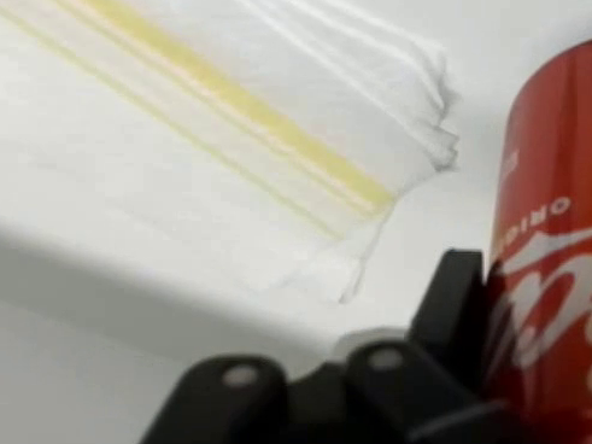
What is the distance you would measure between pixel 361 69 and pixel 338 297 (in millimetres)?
136

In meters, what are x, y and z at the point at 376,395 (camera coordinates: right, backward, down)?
(0.010, -0.111, 0.022)

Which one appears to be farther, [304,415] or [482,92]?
[482,92]

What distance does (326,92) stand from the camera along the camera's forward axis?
0.263 meters

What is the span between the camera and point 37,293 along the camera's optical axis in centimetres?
48.7

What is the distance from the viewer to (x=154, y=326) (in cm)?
46.2

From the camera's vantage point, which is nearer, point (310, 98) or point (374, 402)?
point (374, 402)

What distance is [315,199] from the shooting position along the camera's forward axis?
31.1 centimetres

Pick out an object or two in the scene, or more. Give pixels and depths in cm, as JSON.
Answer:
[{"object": "white sheet", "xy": [173, 86], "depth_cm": 29.4}]

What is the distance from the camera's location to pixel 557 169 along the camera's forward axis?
0.154 meters

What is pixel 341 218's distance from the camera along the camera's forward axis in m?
0.314

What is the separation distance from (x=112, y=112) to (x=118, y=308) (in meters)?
0.165

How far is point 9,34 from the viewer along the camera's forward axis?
1.015 feet

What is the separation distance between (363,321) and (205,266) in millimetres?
72

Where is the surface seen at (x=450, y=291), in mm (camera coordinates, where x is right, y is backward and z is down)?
(26, -149, 12)

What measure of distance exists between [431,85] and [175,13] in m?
0.078

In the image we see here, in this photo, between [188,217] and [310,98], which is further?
[188,217]

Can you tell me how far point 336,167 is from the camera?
0.291m
